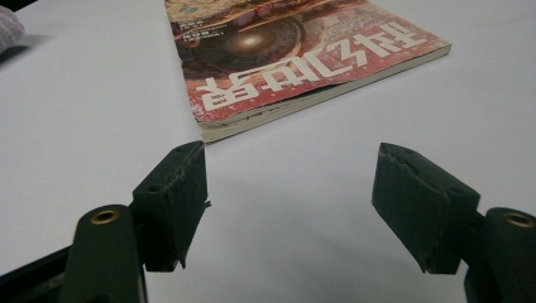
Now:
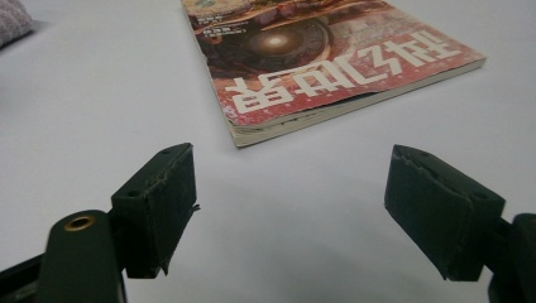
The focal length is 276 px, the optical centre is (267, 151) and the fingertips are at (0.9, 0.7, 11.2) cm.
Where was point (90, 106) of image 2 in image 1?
[78, 112]
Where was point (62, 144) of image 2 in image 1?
[52, 148]
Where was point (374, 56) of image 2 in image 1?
[343, 49]
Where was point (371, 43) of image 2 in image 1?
[341, 37]
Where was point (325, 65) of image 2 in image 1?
[294, 60]
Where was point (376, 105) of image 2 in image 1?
[342, 96]
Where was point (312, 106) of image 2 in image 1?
[275, 100]
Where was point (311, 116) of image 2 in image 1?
[276, 110]
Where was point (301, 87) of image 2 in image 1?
[268, 83]
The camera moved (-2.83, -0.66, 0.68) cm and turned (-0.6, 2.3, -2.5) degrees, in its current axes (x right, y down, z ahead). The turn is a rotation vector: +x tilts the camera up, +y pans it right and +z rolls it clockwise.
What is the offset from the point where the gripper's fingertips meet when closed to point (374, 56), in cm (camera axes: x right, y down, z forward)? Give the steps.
In image 1: (343, 49)
Lens distortion: small
With the camera's turn undone = (343, 49) rotated by (0.6, -2.3, 2.5) degrees = (336, 50)
Parallax in x = 336 - 374 = -38 px
Pixels from centre = 336 - 267 = 69 px
Depth = (focal length · move right - pixels from centre · move ahead) / parallax = (276 · (-2.83) - 69 · 0.68) / (-38) = (-781.08 - 46.92) / (-38) = -828 / (-38) = 21.8 cm
Right of the camera = (x - centre x) · depth / focal length = (374 - 267) · 21.8 / 276 = 8.5 cm
Down from the camera = (y - centre y) · depth / focal length = (56 - 151) · 21.8 / 276 = -7.5 cm
From the fingertips = (right, down, depth) - fingertips = (8.5, -7.5, 21.8) - (0.9, 0.7, 11.2) = (7.6, -8.2, 10.6) cm
Is that point where the fingertips would close? no
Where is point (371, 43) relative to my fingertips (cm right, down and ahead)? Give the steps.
In image 1: (341, 37)
Lens distortion: small
With the camera's turn undone = (341, 37) rotated by (0.6, -2.3, 2.5) degrees = (334, 38)
Parallax in x = 334 - 371 = -37 px
Pixels from centre = 334 - 267 = 67 px
Depth = (focal length · move right - pixels from centre · move ahead) / parallax = (276 · (-2.83) - 67 · 0.68) / (-37) = (-781.08 - 45.56) / (-37) = -826.64 / (-37) = 22.3 cm
Right of the camera = (x - centre x) · depth / focal length = (371 - 267) · 22.3 / 276 = 8.4 cm
Down from the camera = (y - centre y) · depth / focal length = (43 - 151) · 22.3 / 276 = -8.7 cm
From the fingertips = (right, down, depth) - fingertips = (8.4, -8.7, 22.3) - (0.9, 0.7, 11.2) = (7.5, -9.4, 11.1) cm
Is that point where the fingertips would close? no
